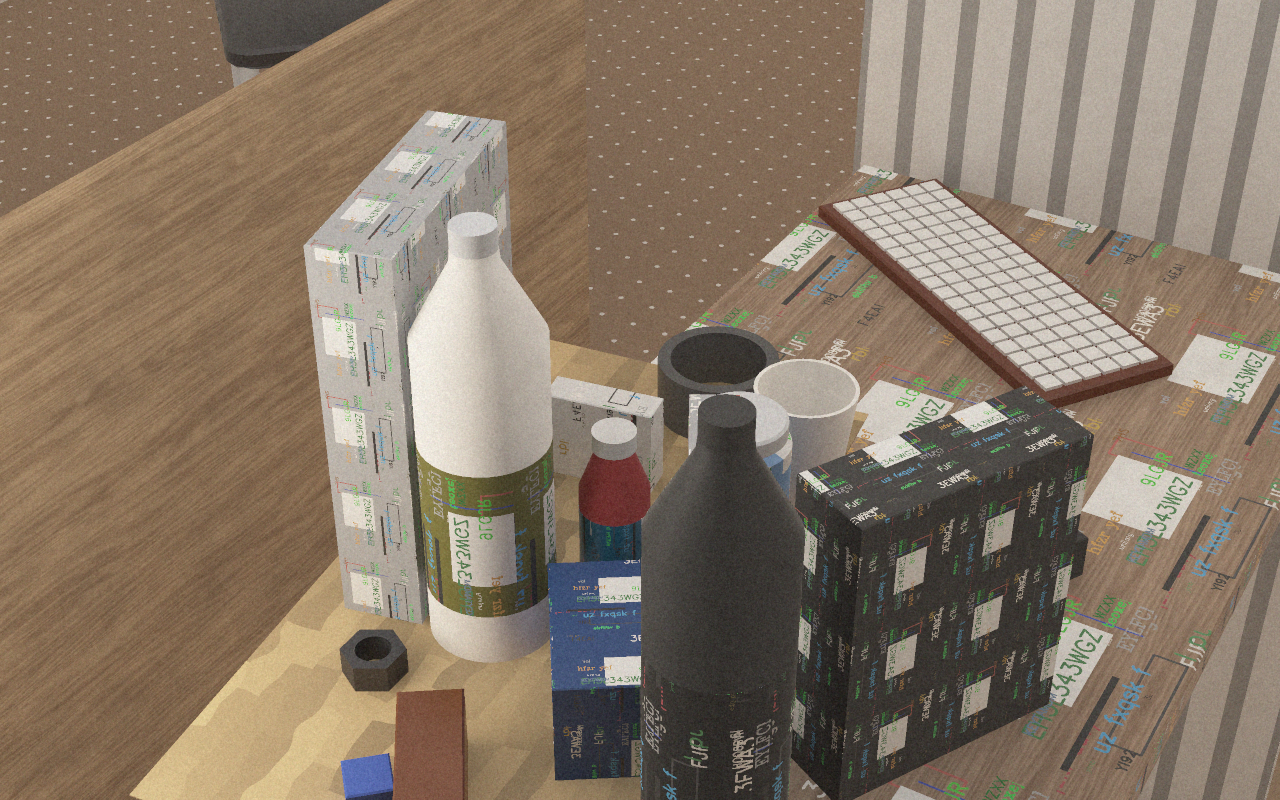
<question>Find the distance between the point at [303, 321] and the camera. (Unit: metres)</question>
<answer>1.70 metres.</answer>
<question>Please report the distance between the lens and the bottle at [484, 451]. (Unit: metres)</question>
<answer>The camera is 1.16 metres from the bottle at [484, 451].</answer>
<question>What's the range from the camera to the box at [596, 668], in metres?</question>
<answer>Somewhere near 1.15 metres.</answer>
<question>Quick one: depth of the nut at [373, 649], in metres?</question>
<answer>I'd say 1.26 metres.</answer>
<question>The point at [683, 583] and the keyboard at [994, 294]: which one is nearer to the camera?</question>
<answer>The point at [683, 583] is closer to the camera.</answer>
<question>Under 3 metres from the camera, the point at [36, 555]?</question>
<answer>Yes</answer>
